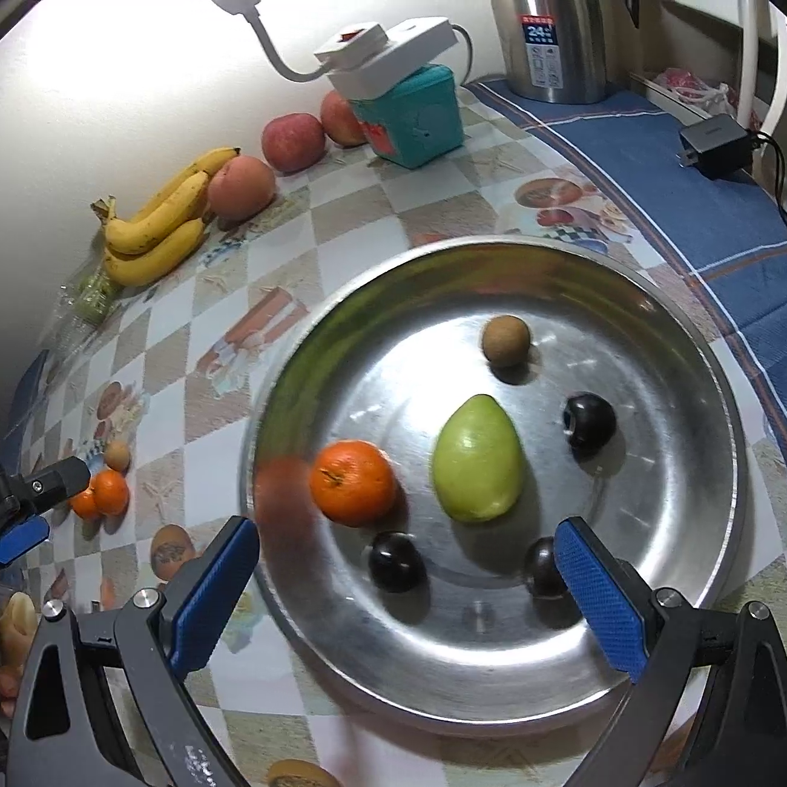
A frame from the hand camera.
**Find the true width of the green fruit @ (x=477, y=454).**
Just about 3.7 centimeters.

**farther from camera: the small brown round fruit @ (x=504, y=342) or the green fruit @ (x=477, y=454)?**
The small brown round fruit, by depth.

